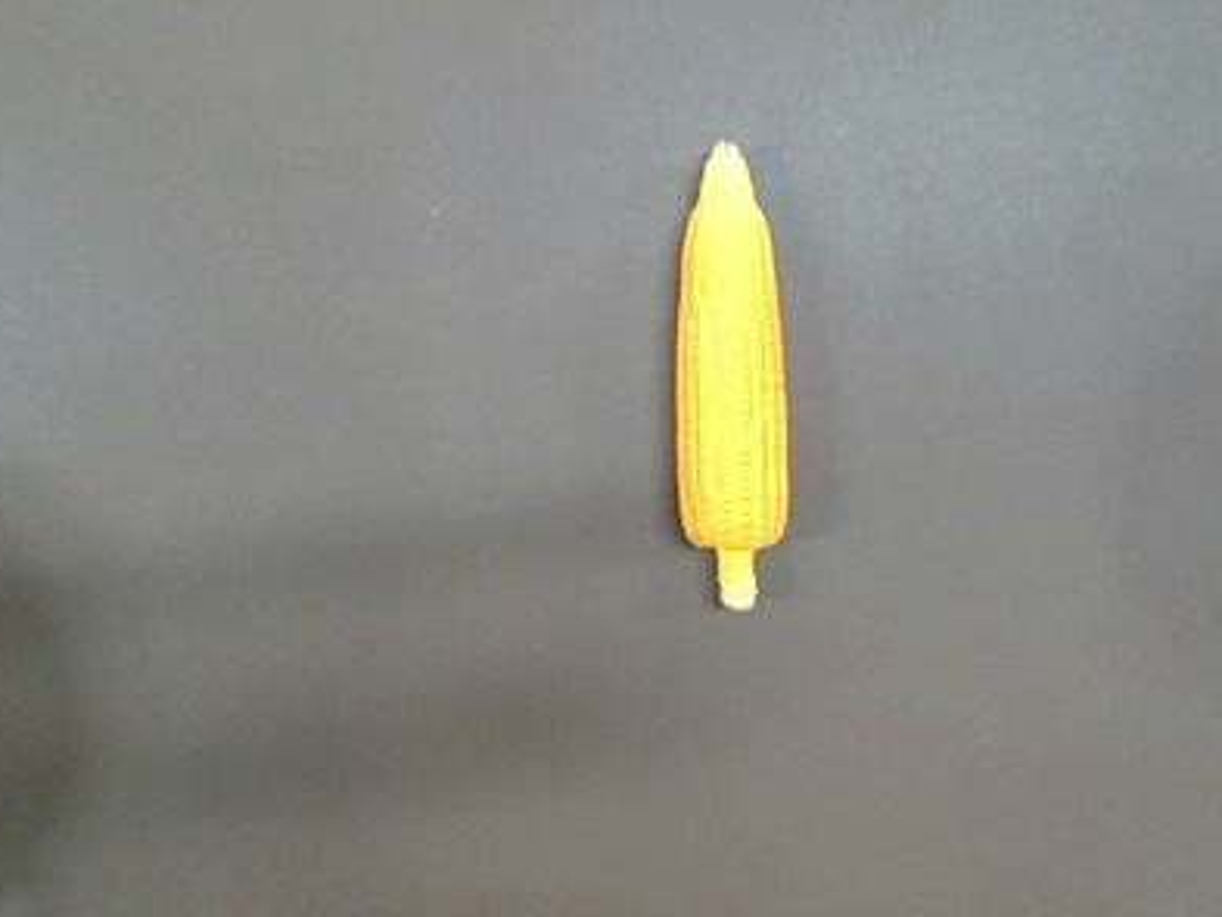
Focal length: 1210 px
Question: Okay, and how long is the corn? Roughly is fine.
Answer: 21 cm

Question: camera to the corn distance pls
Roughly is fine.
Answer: 52 cm

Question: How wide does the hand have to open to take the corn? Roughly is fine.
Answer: 5 cm

